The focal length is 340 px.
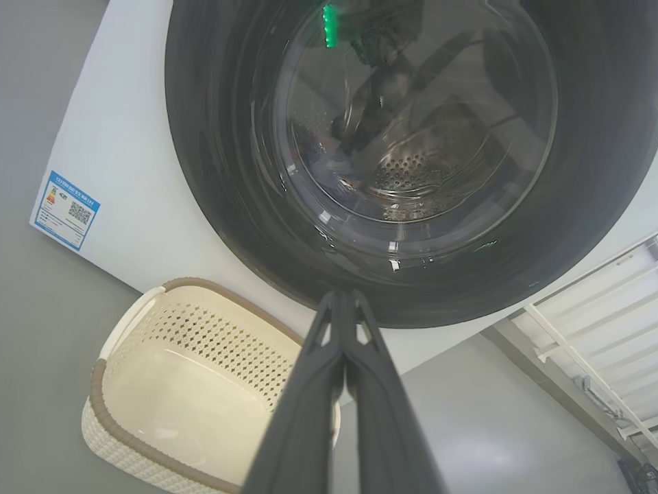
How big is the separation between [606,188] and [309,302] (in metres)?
0.36

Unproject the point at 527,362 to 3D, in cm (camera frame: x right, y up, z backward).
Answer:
(94.2, -54.9, -148.8)

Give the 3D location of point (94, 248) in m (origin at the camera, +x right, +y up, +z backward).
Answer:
(-0.333, -0.002, -0.498)

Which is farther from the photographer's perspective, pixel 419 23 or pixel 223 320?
pixel 223 320

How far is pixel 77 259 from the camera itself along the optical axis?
1.738 feet

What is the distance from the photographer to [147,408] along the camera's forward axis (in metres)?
0.47

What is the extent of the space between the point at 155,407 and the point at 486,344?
139.7cm

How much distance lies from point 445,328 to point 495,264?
0.14 m

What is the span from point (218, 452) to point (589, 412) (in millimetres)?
1809

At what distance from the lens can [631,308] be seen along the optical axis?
1339 mm

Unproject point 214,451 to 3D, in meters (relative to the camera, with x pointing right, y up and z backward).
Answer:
(-0.166, -0.298, -0.482)

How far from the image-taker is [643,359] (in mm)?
1430

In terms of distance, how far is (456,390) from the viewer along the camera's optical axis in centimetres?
105.2

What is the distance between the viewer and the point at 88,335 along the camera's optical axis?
474 millimetres

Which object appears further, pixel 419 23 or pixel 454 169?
pixel 454 169

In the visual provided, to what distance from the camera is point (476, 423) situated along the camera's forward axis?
1.01m

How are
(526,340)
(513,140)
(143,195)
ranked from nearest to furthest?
(513,140), (143,195), (526,340)

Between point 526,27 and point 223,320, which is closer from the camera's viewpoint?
point 526,27

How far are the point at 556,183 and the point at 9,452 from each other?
0.65 metres

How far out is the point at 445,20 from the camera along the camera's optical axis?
318 millimetres

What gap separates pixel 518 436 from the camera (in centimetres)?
114.3

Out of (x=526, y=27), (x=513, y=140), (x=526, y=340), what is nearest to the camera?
(x=526, y=27)

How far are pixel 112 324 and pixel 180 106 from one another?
343 millimetres
